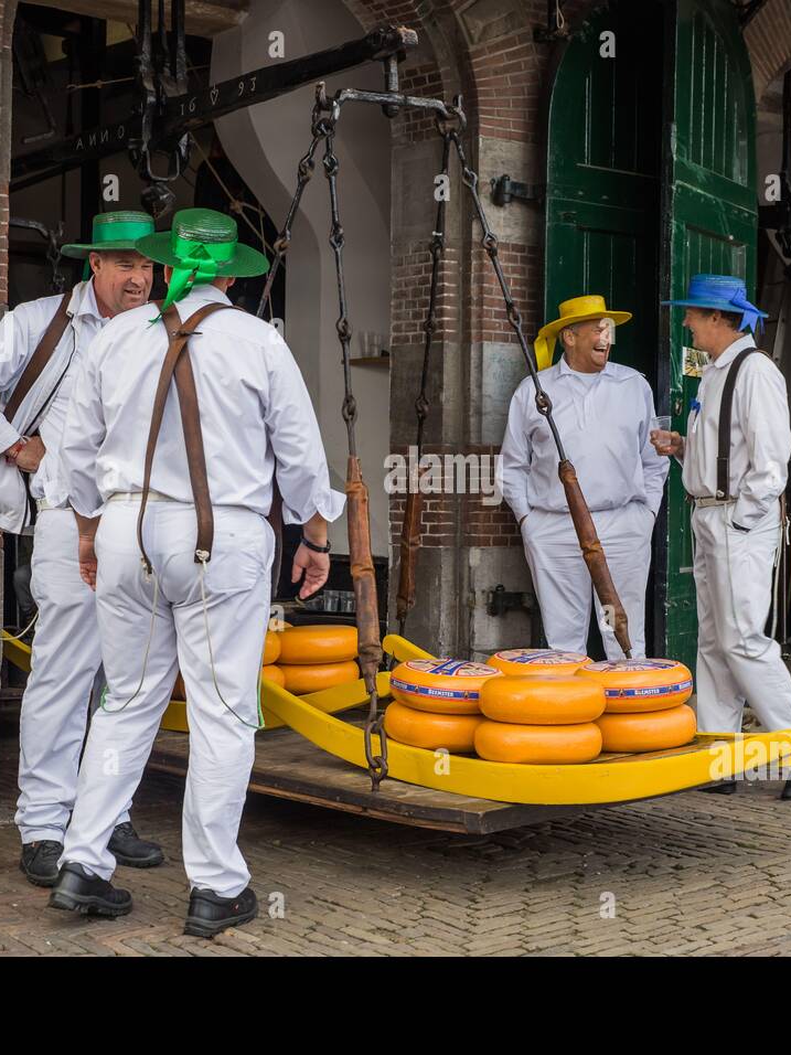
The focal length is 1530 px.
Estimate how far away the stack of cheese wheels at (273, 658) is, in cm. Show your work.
Opposite edges: (272, 629), (277, 685)
True size ≈ 23.6 cm
Apparent size = sqrt((277 - 272)^2 + (685 - 629)^2) = 56 px
Depth = focal length * true size / apparent size = 1530 * 23.6 / 56 = 644.8 cm
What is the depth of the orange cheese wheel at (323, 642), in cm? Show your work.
Opposite edges: (279, 646), (357, 643)
True size ≈ 33.2 cm
Apparent size = sqrt((357 - 279)^2 + (646 - 643)^2) = 78 px
Depth = focal length * true size / apparent size = 1530 * 33.2 / 78 = 651.2 cm
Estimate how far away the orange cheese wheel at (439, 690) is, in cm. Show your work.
Opposite edges: (394, 668), (502, 673)
True size ≈ 37.7 cm
Apparent size = sqrt((502 - 394)^2 + (673 - 668)^2) = 108 px
Depth = focal length * true size / apparent size = 1530 * 37.7 / 108 = 534.1 cm
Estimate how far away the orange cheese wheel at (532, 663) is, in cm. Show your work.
Opposite edges: (486, 662), (589, 661)
True size ≈ 36.2 cm
Apparent size = sqrt((589 - 486)^2 + (662 - 661)^2) = 103 px
Depth = focal length * true size / apparent size = 1530 * 36.2 / 103 = 537.7 cm
